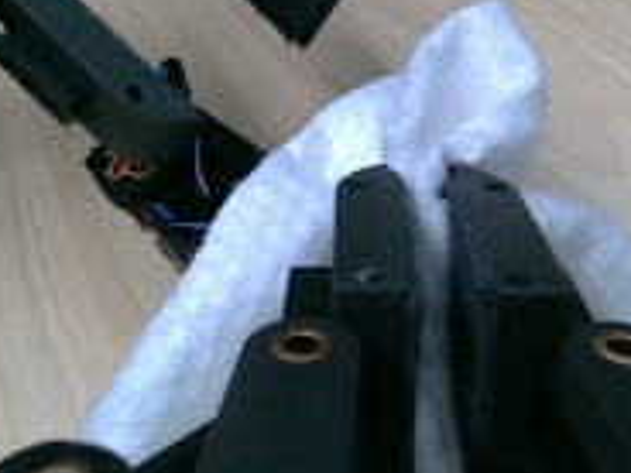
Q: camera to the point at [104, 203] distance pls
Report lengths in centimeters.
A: About 25.6 cm
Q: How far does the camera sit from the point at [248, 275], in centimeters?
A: About 9.1 cm
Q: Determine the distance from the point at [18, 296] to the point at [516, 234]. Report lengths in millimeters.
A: About 197 mm
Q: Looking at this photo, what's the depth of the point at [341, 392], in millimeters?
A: About 63 mm
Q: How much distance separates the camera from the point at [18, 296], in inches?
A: About 9.5 in
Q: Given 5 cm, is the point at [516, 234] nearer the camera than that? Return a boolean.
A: False
